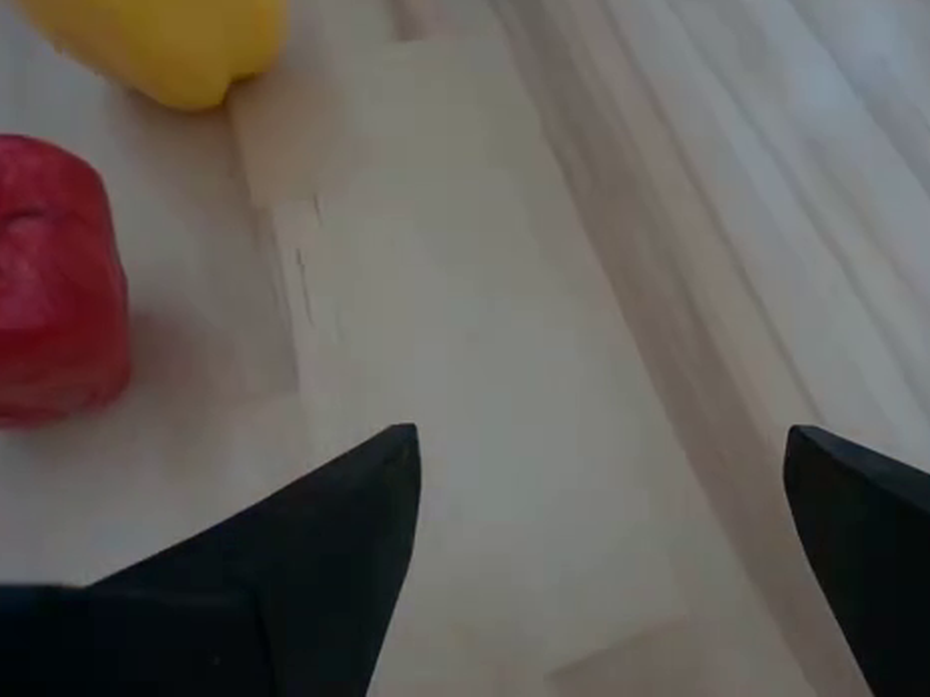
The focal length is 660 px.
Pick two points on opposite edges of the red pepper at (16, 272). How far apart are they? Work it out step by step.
Real size ≈ 7.2 cm
Endpoints: (16, 137), (16, 425)
Size in the image = 425 - 137 = 288 px
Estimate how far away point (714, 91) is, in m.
0.28
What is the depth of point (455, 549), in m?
0.19
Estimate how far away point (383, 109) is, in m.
0.26
